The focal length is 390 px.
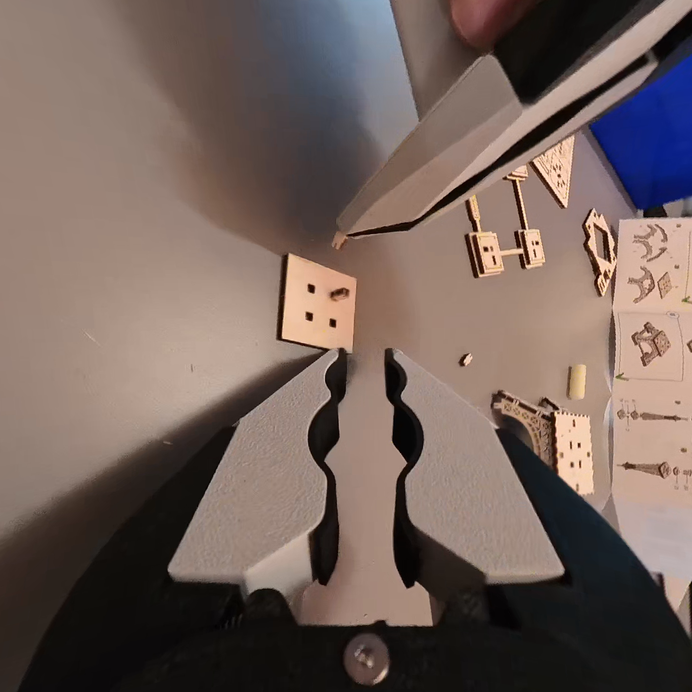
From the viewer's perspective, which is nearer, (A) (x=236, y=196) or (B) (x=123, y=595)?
(B) (x=123, y=595)

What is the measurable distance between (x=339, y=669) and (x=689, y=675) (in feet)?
0.152

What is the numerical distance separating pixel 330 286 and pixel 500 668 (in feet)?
0.437

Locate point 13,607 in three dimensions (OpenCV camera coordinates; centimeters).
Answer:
(-7.7, 6.1, 8.8)

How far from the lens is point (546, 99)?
0.307ft

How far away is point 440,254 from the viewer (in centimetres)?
21.0

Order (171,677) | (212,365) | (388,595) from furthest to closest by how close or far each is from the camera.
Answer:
(388,595) > (212,365) > (171,677)

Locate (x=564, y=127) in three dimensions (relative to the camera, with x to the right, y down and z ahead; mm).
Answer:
(68, -66, 126)

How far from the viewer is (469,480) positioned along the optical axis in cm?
7.6

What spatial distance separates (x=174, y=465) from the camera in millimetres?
114

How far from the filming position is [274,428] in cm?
9.3

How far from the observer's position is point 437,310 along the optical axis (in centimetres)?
20.1

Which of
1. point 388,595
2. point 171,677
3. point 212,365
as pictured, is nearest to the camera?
point 171,677

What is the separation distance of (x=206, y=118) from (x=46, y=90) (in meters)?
0.043

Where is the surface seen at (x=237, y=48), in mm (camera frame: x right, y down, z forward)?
(-38, -103, 153)

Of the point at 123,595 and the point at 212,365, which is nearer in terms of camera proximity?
the point at 123,595

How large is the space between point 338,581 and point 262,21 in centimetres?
21.2

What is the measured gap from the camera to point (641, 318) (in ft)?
1.140

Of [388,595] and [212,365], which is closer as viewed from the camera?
[212,365]

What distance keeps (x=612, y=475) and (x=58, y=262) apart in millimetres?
384

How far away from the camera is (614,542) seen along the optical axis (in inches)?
2.46

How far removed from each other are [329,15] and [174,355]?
16.2 cm

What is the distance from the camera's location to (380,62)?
20.1cm
